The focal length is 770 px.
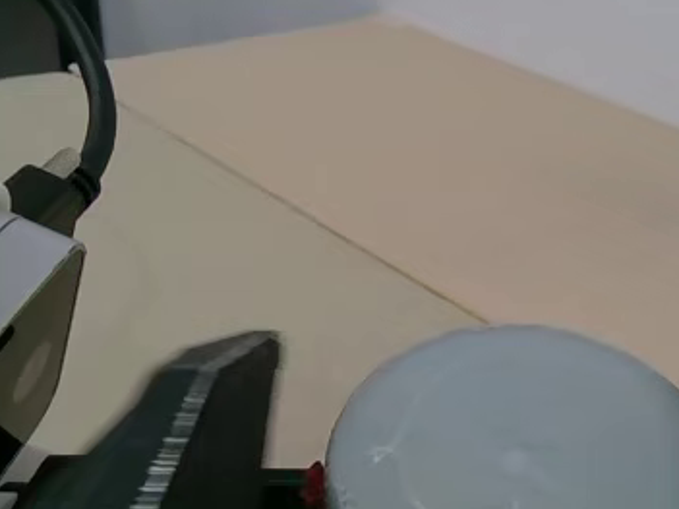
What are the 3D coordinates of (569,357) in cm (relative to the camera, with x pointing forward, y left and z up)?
(9.3, -2.9, -1.3)

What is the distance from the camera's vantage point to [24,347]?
11.2cm

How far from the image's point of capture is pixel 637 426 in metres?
0.083

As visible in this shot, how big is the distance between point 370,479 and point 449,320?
32.6cm

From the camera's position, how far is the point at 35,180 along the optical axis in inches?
5.55

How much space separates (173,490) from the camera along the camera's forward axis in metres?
0.065

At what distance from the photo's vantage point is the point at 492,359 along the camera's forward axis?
0.308 feet

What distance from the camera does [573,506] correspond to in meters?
0.075

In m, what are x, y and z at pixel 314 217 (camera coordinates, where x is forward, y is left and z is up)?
(0.488, 0.015, 0.023)

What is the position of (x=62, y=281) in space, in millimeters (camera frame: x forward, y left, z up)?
(118, 41, -4)

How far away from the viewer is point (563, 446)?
0.082m

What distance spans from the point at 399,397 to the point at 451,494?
1.6 cm

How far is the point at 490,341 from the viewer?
0.097 m

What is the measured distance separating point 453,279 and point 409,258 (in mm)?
32

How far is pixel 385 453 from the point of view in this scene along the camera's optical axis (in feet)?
0.271
